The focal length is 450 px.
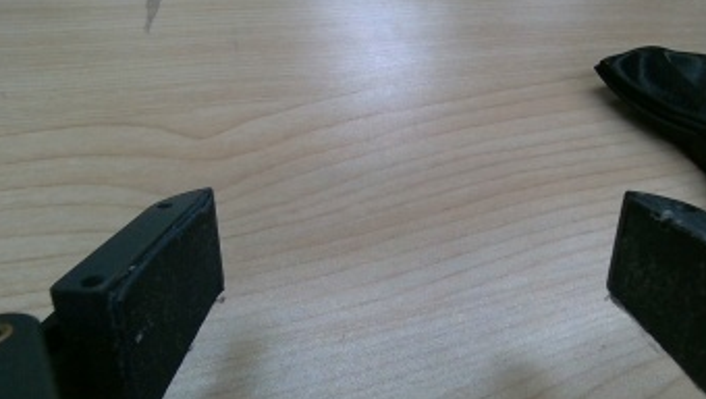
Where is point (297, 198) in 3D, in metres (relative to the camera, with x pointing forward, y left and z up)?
(0.138, 0.017, 0.000)

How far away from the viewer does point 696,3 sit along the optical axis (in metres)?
0.222

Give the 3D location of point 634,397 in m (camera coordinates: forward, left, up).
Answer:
(0.106, -0.069, -0.048)

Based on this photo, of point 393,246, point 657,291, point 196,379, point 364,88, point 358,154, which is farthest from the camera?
point 364,88

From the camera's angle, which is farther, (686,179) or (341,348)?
(686,179)

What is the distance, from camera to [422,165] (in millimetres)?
149

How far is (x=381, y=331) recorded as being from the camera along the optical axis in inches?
4.50

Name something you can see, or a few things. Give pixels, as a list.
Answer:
- loose bow tie [704, 111]

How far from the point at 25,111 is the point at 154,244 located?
4.79 inches

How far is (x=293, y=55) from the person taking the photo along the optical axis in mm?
181

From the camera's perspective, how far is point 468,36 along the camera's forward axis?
19.5 centimetres

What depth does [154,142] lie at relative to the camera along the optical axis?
15.0 cm

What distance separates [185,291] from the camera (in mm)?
80

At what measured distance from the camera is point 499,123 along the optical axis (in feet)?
0.532

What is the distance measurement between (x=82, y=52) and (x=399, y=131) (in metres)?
0.126

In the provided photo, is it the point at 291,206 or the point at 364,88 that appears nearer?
the point at 291,206

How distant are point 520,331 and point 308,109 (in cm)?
10.1
